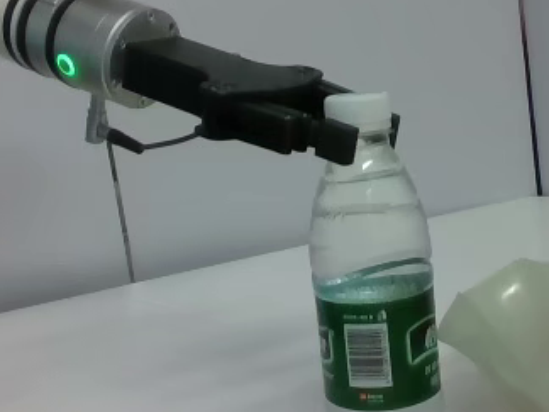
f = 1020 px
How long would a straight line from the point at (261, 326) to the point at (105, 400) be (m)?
0.139 meters

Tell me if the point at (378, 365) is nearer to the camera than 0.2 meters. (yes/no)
no

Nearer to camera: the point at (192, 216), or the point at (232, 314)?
the point at (232, 314)

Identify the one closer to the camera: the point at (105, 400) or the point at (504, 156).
the point at (105, 400)

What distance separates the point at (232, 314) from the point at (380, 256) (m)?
0.319 meters

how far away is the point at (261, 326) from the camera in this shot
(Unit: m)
0.749 meters

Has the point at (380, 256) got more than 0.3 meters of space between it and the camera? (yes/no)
yes

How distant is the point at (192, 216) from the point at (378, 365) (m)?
0.479 meters

